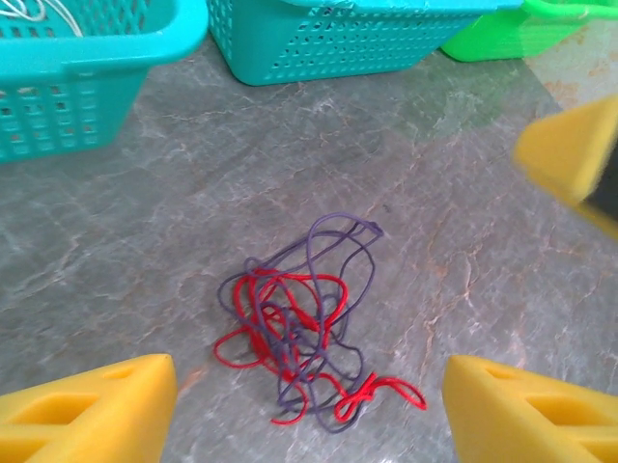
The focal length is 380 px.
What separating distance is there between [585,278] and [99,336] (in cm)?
40.1

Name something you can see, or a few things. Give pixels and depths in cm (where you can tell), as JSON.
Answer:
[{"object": "red bulk", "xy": [277, 314], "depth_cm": 22.3}, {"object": "cables", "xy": [301, 340]}]

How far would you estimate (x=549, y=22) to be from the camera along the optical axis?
386 mm

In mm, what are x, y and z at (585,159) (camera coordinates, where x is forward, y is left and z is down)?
(118, -88, -23)

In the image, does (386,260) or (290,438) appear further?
(386,260)

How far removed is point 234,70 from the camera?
0.281 meters

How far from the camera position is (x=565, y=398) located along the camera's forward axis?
71 mm

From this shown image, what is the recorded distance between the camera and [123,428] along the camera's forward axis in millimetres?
70

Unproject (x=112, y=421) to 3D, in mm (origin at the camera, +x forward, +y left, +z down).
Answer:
(66, 34, 33)

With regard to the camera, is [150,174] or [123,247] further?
[150,174]

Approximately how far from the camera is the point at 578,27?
44.0 centimetres

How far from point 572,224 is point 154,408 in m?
0.430

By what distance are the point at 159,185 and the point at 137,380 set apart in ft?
0.573

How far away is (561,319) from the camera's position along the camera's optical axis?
31.6 cm

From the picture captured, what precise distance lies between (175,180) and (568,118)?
20.2cm

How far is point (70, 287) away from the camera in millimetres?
190

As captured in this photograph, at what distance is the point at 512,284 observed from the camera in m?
0.312

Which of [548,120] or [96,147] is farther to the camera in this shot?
[96,147]
